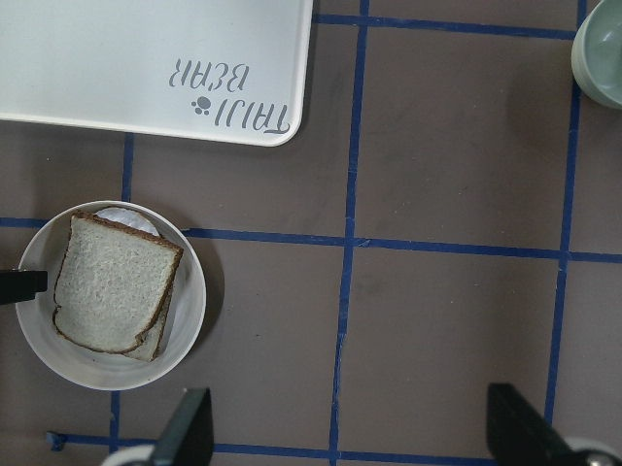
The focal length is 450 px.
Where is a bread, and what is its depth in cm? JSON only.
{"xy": [113, 285], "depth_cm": 45.4}
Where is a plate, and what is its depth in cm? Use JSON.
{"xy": [100, 371], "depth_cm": 48.9}
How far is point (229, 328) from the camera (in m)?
0.499
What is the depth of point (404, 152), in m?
0.492
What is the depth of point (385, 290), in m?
0.498
